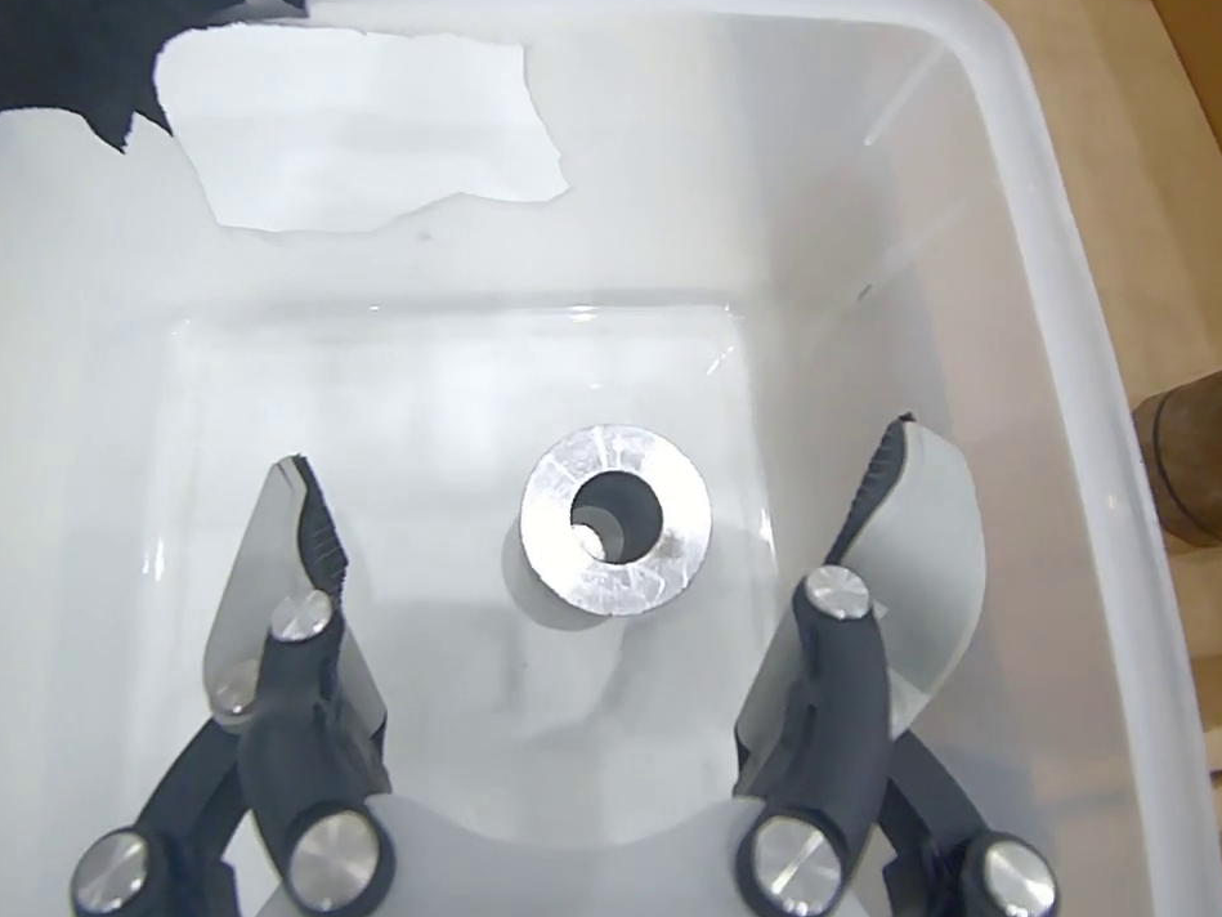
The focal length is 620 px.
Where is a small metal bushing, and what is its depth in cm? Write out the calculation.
Position in the image: (617, 509)
Opposite edges: (519, 520), (710, 520)
Size in pixels = 710 - 519 = 191 px
Real size ≈ 3.8 cm
Distance = focal length * real size / size in pixels = 620 * 3.8 / 191 = 12.3 cm
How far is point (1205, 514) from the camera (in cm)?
16.8
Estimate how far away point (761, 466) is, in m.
0.179
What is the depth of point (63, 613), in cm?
15.4
